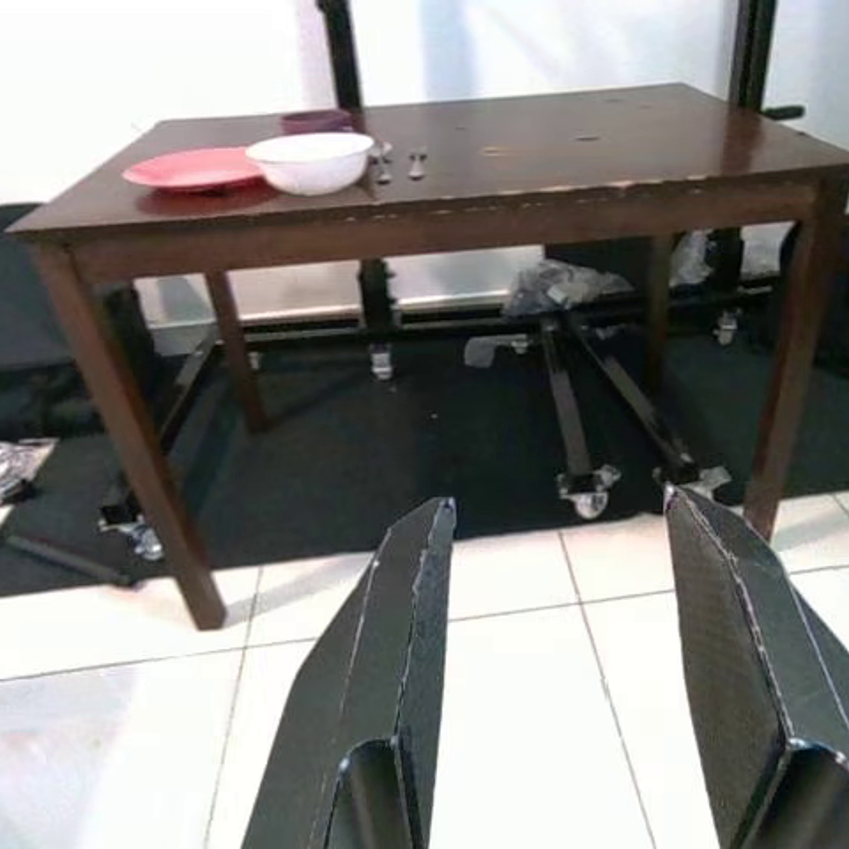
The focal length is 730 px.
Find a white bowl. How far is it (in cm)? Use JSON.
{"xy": [313, 163], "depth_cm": 80.2}
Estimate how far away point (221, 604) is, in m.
1.081
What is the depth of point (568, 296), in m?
1.679
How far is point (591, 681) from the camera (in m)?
0.989
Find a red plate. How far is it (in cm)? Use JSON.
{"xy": [200, 168], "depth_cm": 92.8}
